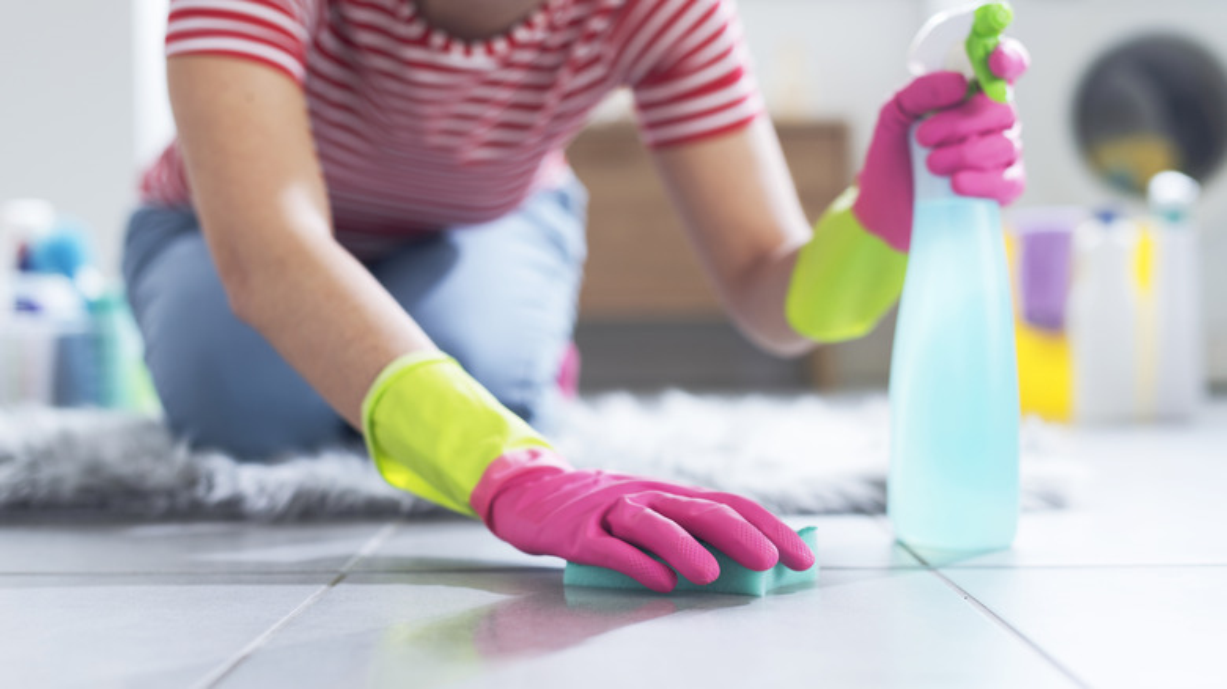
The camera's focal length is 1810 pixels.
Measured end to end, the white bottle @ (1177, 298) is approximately 1 foot.
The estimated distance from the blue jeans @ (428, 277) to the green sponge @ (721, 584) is 2 feet.
